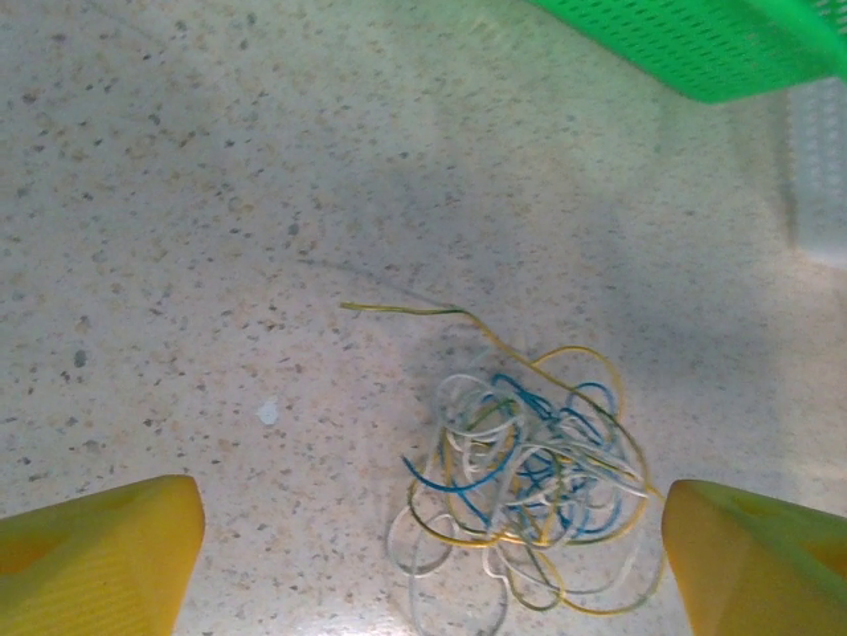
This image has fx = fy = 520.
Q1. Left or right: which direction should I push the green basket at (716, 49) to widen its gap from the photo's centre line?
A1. right

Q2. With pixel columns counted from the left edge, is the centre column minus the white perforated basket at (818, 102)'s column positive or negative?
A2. negative

